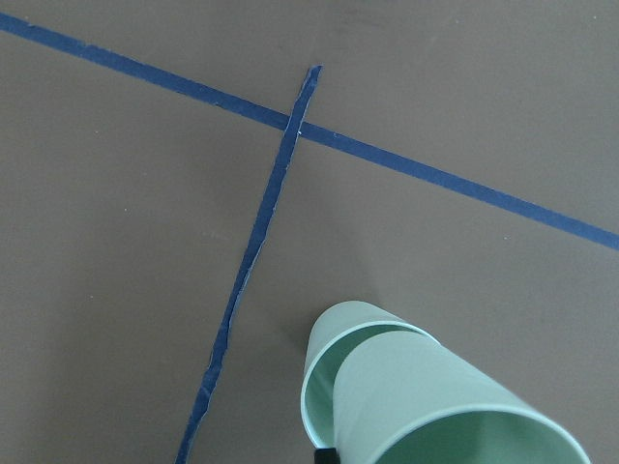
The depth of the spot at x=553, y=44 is 30.0 centimetres.
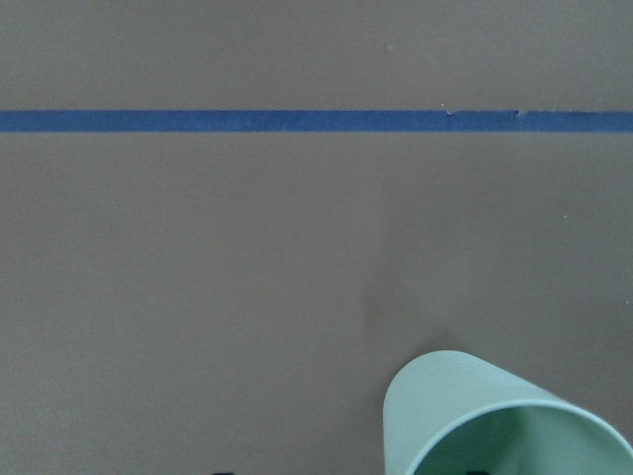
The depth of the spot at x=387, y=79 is 22.3 centimetres.
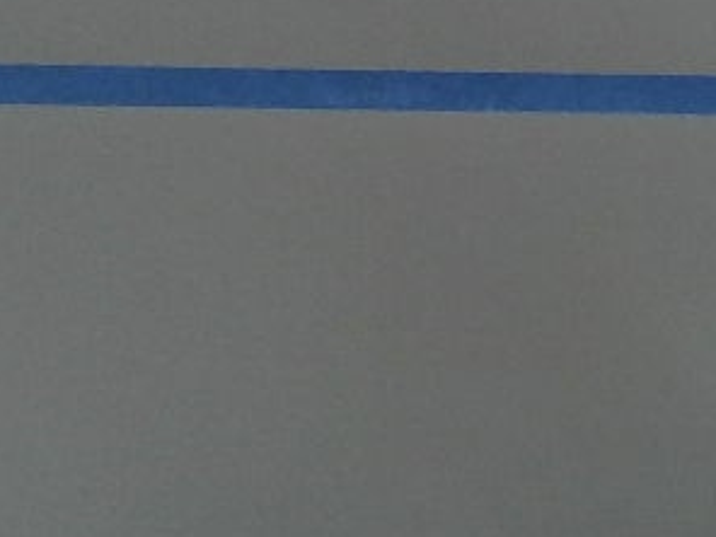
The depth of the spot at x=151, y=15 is 30.2 centimetres.
